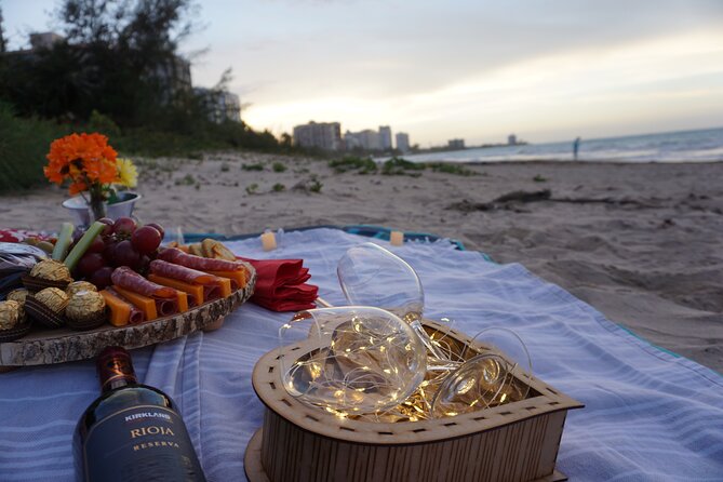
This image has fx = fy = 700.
How far does the camera sit from the salami slice at (198, 262)?
692 millimetres
How far does the camera sit from the red cloth napkin at (282, 284)?
796 millimetres
How far does the camera sit from point (253, 331)?
734 millimetres
How far does the camera sit from point (519, 413)?
486 millimetres
How far does the camera sit from point (80, 148)?
837 millimetres
